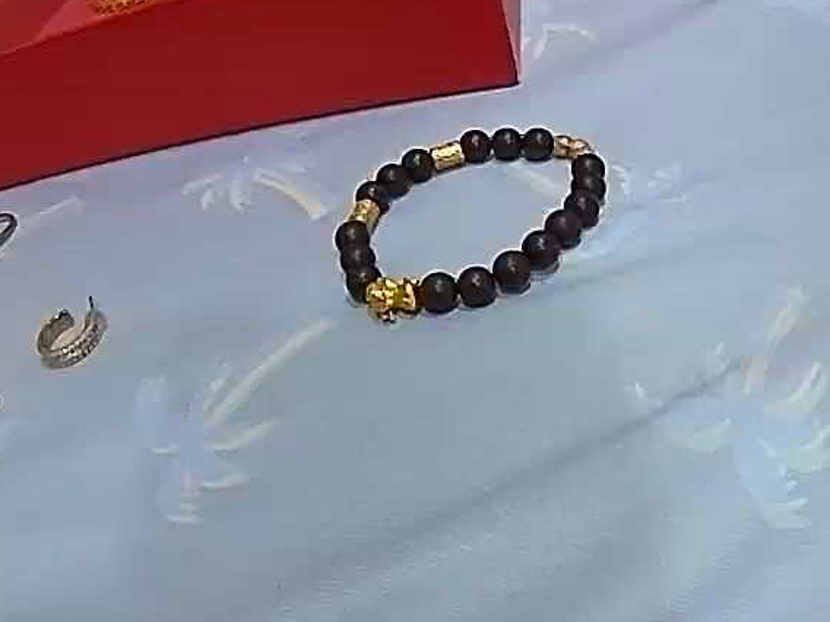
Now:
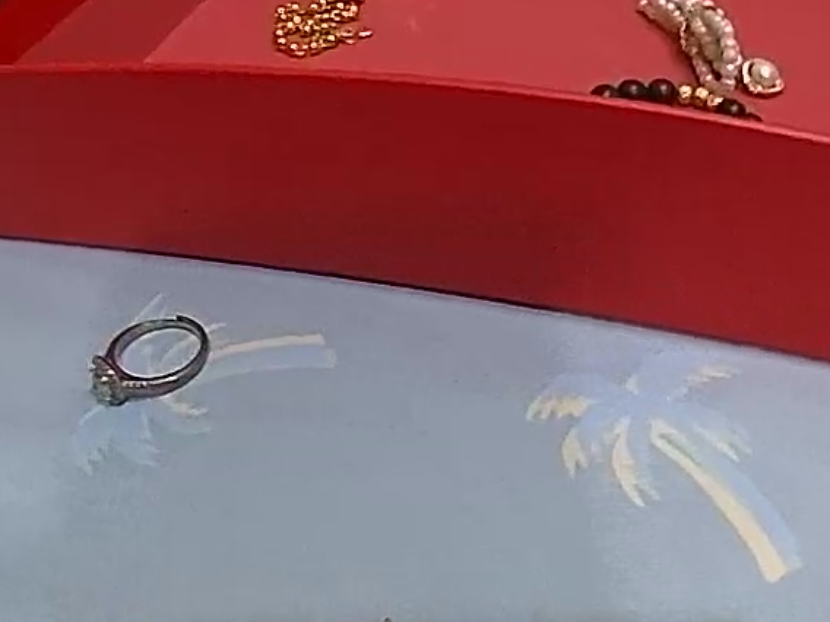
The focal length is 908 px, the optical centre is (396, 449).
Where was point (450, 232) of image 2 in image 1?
[133, 110]
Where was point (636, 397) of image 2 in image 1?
[253, 162]
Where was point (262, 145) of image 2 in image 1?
[21, 97]
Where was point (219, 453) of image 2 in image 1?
[22, 265]
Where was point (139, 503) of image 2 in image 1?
out of view
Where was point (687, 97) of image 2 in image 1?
out of view
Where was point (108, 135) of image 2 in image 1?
out of view
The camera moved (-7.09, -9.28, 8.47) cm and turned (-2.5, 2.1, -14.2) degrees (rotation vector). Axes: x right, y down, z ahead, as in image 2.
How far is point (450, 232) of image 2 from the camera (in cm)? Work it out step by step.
In image 1: (133, 110)
Lens distortion: too large to triangulate
Estimated depth ≈ 16.5 cm
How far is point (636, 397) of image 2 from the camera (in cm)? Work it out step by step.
In image 1: (253, 162)
Lens distortion: too large to triangulate
Estimated depth ≈ 16.0 cm
